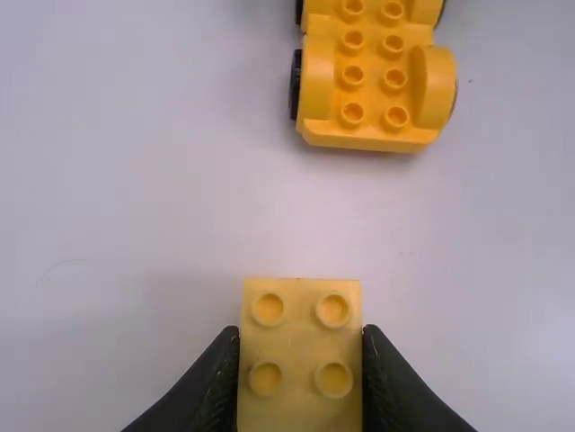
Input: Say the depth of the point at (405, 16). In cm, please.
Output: Roughly 14.3cm from the viewpoint.
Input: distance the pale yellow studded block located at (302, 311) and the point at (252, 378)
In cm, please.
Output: 2.0cm or so.
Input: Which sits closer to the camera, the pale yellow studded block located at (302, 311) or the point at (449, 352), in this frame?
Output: I'd say the pale yellow studded block located at (302, 311).
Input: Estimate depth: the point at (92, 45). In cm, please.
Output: The camera is 15.1cm from the point at (92, 45).
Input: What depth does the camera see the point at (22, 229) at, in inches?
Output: Estimated at 5.1in.
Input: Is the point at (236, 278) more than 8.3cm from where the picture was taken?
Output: yes
